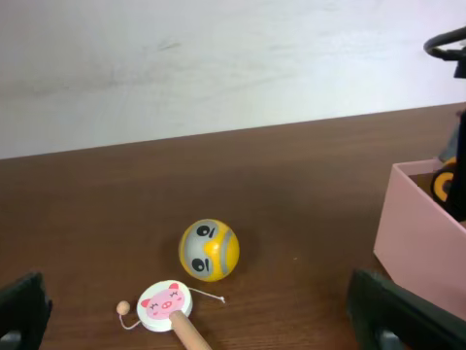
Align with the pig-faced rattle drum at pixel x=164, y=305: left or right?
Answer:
left
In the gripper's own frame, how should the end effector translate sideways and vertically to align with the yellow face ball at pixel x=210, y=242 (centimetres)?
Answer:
right: 0.8 cm, then down: 10.5 cm
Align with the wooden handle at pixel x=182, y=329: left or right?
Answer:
left
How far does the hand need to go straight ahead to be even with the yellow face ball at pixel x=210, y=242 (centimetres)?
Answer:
15.6 cm
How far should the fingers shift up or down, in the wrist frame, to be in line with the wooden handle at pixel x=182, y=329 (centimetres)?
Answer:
down: 15.3 cm
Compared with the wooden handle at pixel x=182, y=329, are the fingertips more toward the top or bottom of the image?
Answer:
top
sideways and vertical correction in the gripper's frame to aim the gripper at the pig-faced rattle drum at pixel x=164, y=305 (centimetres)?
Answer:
left: 3.2 cm, then down: 15.5 cm
